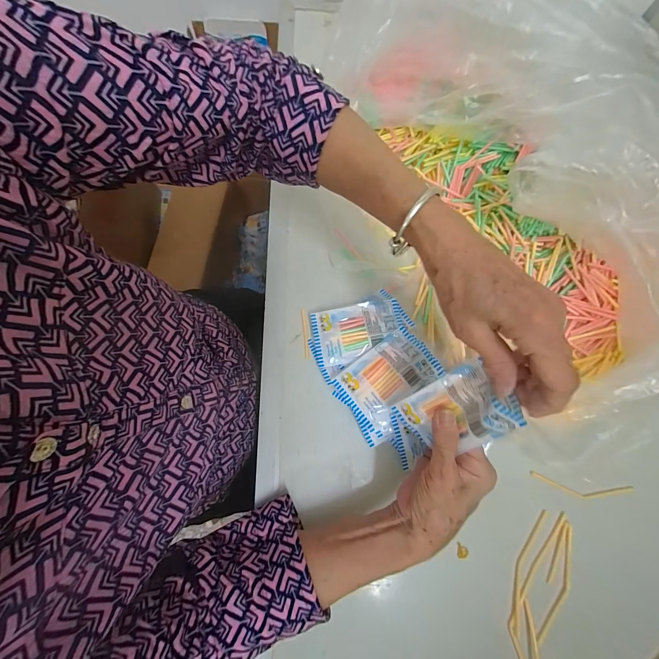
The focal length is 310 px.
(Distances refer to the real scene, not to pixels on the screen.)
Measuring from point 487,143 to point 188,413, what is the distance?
49.1 centimetres

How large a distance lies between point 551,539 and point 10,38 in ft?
1.83

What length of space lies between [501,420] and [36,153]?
324mm

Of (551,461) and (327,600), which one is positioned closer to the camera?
(327,600)

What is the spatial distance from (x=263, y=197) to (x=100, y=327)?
2.865 feet

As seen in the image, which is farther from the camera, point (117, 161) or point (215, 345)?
point (215, 345)

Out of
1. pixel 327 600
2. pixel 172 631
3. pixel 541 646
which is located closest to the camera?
pixel 172 631

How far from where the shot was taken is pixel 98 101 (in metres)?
0.16

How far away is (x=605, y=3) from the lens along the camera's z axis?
0.28 metres

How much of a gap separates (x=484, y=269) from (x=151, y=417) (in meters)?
0.27

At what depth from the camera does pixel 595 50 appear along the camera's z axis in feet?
1.00

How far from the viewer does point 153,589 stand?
0.822ft

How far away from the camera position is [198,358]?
0.32 meters

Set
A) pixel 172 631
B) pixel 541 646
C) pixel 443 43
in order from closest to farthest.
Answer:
pixel 172 631, pixel 541 646, pixel 443 43

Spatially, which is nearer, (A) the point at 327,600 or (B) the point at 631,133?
(A) the point at 327,600

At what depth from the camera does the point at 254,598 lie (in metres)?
0.25

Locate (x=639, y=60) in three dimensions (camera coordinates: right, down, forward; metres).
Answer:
(0.298, -0.259, 0.294)

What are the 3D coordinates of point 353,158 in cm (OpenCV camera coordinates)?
(1.7, -12.1, 21.7)

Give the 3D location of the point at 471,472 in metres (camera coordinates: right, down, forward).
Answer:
(0.118, 0.118, 0.253)

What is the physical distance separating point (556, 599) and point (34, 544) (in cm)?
45.4

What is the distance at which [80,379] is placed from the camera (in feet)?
0.61

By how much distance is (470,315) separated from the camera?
199 millimetres

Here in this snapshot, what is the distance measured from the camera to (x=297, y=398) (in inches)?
14.15
